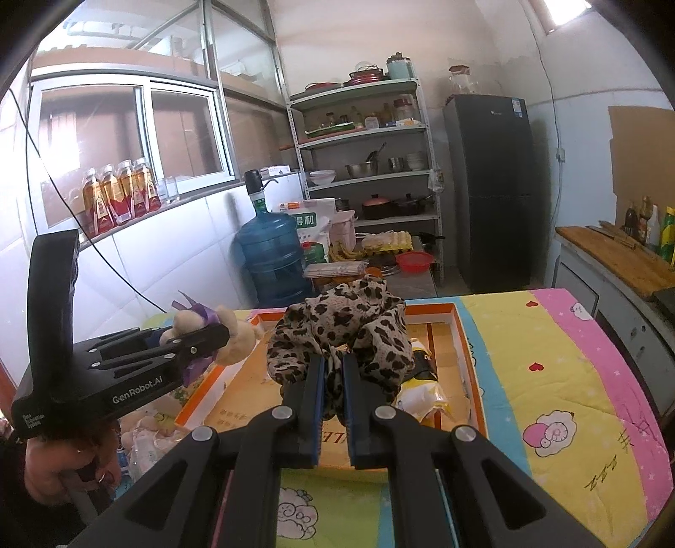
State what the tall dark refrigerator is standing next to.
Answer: The refrigerator stands next to a metal shelf stacked with pots and dishes.
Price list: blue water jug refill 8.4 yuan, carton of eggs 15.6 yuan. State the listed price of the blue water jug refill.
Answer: The blue water jug refill is listed at 8.4 yuan.
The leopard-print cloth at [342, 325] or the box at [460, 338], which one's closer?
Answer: leopard-print cloth
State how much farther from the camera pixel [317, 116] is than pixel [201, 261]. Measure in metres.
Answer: 1.001
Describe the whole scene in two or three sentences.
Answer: The photo shows a kitchen-like room with a table under a colorful cartoon-print cover, where black gripper fingers hold up a bunched spotted cloth in front of an open box. At the left, a hand holds another black gripper device with a soft toy at its jaws. Behind are a metal shelf of pots and dishes, a tall dark refrigerator, a window and a counter with bottles.
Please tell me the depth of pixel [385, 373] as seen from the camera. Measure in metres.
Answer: 0.109
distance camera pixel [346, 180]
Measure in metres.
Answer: 1.847
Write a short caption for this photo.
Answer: Two black grippers handle soft items over a colorful table in a kitchen.
